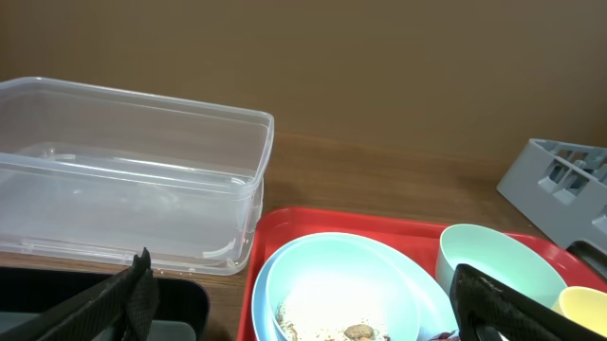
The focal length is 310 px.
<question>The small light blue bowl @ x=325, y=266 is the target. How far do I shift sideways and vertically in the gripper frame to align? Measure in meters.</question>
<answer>Aligning the claw with the small light blue bowl @ x=325, y=266 in the tool frame takes 0.022 m right and 0.142 m down.</answer>
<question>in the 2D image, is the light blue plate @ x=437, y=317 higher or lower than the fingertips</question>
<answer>The light blue plate @ x=437, y=317 is lower in the 2D image.</answer>
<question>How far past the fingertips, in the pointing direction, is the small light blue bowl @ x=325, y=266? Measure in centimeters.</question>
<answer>Approximately 15.7 cm.</answer>
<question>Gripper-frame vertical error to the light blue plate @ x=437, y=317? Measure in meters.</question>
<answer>The up/down move of the end effector in its own frame that lines it up with the light blue plate @ x=437, y=317 is 0.172 m down.</answer>
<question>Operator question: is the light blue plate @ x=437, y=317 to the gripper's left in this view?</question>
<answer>no</answer>
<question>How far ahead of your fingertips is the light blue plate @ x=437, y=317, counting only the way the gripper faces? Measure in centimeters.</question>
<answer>Still 12.3 cm.</answer>
